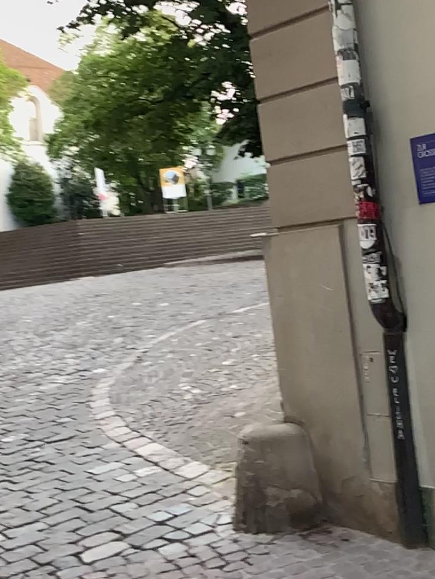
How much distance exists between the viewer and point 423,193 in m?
3.94

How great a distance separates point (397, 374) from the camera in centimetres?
416

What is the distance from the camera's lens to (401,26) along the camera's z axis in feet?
12.9

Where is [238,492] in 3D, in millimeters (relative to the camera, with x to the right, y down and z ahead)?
(102, 939, 4576)

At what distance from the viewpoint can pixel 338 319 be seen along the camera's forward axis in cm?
436

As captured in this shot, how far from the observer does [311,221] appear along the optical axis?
4438mm

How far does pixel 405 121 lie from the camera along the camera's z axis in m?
3.98

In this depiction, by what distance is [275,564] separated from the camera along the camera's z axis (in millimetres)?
4118

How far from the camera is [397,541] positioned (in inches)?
165

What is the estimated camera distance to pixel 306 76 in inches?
170
